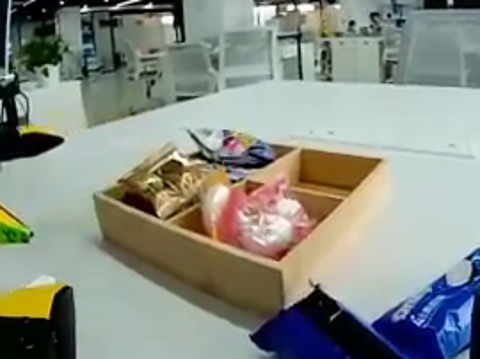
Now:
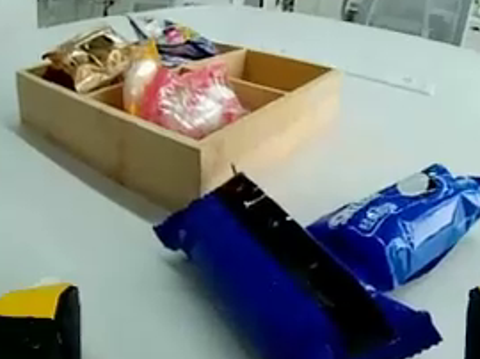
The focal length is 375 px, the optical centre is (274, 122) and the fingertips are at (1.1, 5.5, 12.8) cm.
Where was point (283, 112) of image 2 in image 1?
[344, 215]
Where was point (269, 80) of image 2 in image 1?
[326, 177]
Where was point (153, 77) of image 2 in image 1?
[228, 201]
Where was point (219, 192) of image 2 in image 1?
[301, 305]
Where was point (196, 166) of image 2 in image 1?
[279, 283]
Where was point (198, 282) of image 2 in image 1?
out of view
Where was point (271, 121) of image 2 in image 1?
[335, 226]
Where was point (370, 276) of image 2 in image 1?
[425, 358]
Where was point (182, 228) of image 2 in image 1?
[272, 334]
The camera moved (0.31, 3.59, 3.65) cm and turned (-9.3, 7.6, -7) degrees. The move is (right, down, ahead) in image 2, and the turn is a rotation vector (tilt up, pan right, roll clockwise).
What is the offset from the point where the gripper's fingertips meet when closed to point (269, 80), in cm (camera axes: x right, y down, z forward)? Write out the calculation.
Match in image 1: (326, 177)
Lens distortion: small
Without the rotation = (326, 177) rotated by (9.3, -7.6, 7) degrees = (272, 118)
Parallax in y = 118 - 80 = 38 px
Pixels from centre = 118 - 122 = -4 px
Depth = (focal length · move down - pixels from centre · move ahead) / parallax = (375 · 3.59 - (-4) · 3.65) / 38 = (1346.25 - (-14.6)) / 38 = 1360.85 / 38 = 35.8 cm
Right of the camera = (x - centre x) · depth / focal length = (269 - 274) · 35.8 / 375 = -0.5 cm
Down from the camera = (y - centre y) · depth / focal length = (80 - 122) · 35.8 / 375 = -4.0 cm
Offset = (right, down, depth) - fingertips = (-0.5, -4.0, 35.8) - (1.1, 5.5, 12.8) = (-1.6, -9.5, 23.0) cm
Between the fingers? no
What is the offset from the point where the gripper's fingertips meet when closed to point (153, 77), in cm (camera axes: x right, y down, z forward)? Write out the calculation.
Match in image 1: (228, 201)
Lens distortion: too large to triangulate
Depth by eye ≈ 21.9 cm
Right of the camera ≈ -7.3 cm
Down from the camera ≈ -2.7 cm
Offset = (right, down, depth) - fingertips = (-7.3, -2.7, 21.9) - (1.1, 5.5, 12.8) = (-8.4, -8.2, 9.1) cm
Between the fingers? no
